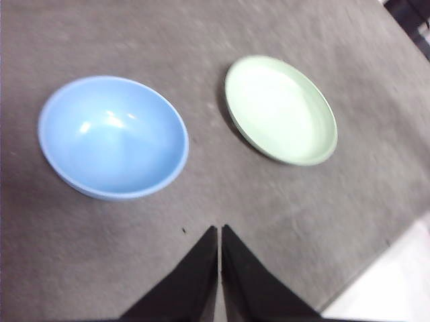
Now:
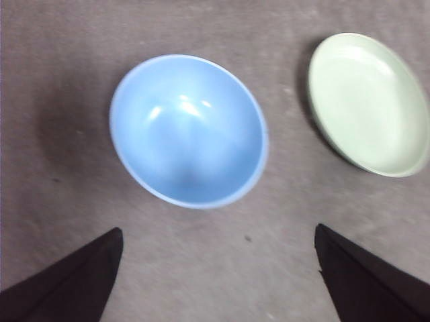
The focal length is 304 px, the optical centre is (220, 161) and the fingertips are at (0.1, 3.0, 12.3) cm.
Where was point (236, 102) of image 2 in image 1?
[158, 113]
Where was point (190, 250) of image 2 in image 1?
[128, 246]
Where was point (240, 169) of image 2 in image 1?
[167, 167]
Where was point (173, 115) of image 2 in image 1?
[101, 129]
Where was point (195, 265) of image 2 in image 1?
[134, 259]
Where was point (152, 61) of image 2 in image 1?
[78, 82]
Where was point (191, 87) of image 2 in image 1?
[117, 103]
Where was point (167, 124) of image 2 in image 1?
[96, 137]
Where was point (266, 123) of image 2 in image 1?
[186, 128]
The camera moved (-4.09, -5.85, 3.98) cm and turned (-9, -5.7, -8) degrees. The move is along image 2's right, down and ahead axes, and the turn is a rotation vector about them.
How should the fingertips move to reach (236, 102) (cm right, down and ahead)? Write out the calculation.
Match in image 1: (158, 113)
Lens distortion: small
Corrected for the turn = (158, 113) rotated by (9, 5.7, 8) degrees = (198, 57)
Shift in y = 57 − 102 = -45 px
Pixels from centre = 57 − 161 = -104 px
Depth = (focal length × move down − pixels from centre × move ahead) / shift = (304 × (-5.85) − (-104) × 3.98) / (-45) = (-1778.4 − (-413.92)) / (-45) = -1364.48 / (-45) = 30.3 cm
Right of the camera = (x − centre x) × depth / focal length = (236 − 220) × 30.3 / 304 = 1.6 cm
Down from the camera = (y − centre y) × depth / focal length = (102 − 161) × 30.3 / 304 = -5.9 cm
From the fingertips = (right, down, depth) − fingertips = (1.6, -5.9, 30.3) − (0.1, 3.0, 12.3) = (1.5, -8.9, 18.0) cm
Is that point where the fingertips would close? no
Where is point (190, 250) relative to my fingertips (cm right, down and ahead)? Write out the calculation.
Match in image 1: (128, 246)
Lens distortion: small
Corrected for the turn = (128, 246) rotated by (9, 5.7, 8) degrees = (155, 184)
Shift in y = 184 − 250 = -66 px
Pixels from centre = 184 − 161 = 23 px
Depth = (focal length × move down − pixels from centre × move ahead) / shift = (304 × (-5.85) − 23 × 3.98) / (-66) = (-1778.4 − 91.54) / (-66) = -1869.94 / (-66) = 28.3 cm
Right of the camera = (x − centre x) × depth / focal length = (190 − 220) × 28.3 / 304 = -2.8 cm
Down from the camera = (y − centre y) × depth / focal length = (250 − 161) × 28.3 / 304 = 8.3 cm
From the fingertips = (right, down, depth) − fingertips = (-2.8, 8.3, 28.3) − (0.1, 3.0, 12.3) = (-2.9, 5.3, 16.0) cm
Is that point where the fingertips would close? no
